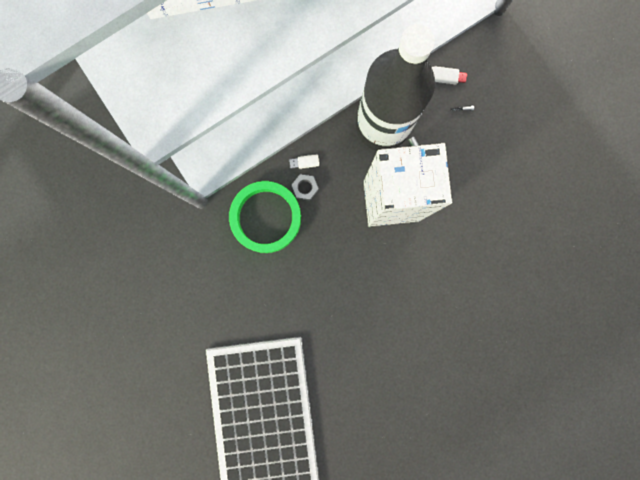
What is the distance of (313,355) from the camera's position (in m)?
0.812

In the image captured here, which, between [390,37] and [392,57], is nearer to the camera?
[392,57]

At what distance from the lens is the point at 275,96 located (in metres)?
0.821

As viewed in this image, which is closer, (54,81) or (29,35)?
(29,35)

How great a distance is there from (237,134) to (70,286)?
314 mm

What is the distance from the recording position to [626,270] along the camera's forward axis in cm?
81.8

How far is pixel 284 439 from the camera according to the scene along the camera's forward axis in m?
0.789

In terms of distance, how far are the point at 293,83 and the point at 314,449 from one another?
50.3 cm

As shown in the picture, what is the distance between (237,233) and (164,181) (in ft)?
0.670

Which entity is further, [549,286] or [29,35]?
[549,286]

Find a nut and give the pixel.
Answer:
[303,179]

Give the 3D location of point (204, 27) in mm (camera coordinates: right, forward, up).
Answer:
(-113, 573, 207)

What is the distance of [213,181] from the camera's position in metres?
0.814

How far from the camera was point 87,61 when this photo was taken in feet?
1.875

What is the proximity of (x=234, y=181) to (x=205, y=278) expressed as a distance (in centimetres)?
14.2

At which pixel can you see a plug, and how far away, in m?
(448, 75), 0.825 m

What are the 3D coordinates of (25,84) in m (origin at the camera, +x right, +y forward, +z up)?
(-0.159, 0.318, 0.084)

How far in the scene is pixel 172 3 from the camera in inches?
22.08

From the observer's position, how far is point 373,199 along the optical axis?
2.355 feet
